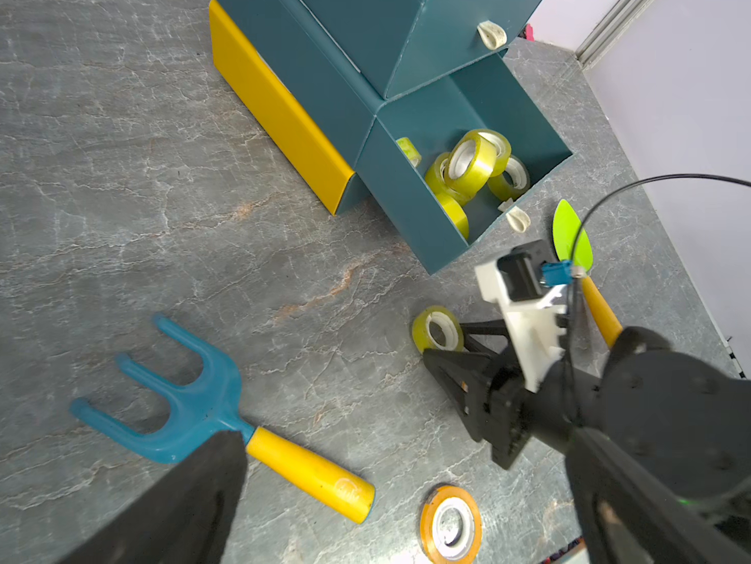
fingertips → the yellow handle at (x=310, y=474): 7.6 in
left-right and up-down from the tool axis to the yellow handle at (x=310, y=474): 2.5 in to the left, 6.2 in down
